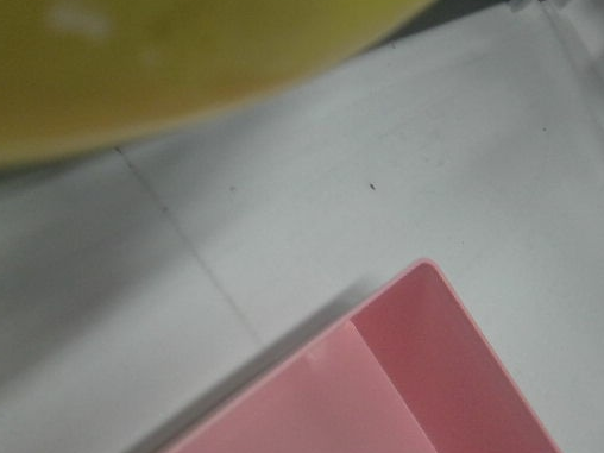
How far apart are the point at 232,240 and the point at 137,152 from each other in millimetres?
98

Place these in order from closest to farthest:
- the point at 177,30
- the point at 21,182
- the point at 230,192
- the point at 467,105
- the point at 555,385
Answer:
the point at 177,30 < the point at 21,182 < the point at 230,192 < the point at 555,385 < the point at 467,105

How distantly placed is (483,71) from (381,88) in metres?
0.221

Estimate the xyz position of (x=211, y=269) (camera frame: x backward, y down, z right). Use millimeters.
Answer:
(-409, 32, -68)

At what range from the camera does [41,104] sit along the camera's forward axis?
0.134m

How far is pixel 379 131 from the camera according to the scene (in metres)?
0.587

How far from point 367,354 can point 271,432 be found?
0.110m

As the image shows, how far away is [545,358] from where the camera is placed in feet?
1.885

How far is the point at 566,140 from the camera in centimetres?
81.0

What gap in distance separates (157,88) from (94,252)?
24.5cm

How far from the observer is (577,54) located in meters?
0.972

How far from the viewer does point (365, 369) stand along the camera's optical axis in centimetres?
43.9

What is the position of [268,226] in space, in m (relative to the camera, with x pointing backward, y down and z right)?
(-0.455, 0.000, -0.028)

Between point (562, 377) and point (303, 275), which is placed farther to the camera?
point (562, 377)

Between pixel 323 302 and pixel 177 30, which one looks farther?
pixel 323 302

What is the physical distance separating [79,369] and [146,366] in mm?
42

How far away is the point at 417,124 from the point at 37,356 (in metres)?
0.464

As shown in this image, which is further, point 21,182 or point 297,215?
point 297,215

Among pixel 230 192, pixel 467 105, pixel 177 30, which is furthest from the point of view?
pixel 467 105

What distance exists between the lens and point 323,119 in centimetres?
54.8

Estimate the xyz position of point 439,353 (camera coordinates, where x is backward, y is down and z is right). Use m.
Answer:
(-0.394, 0.092, 0.099)

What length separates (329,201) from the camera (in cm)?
50.5

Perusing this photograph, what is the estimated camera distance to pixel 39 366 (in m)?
0.317
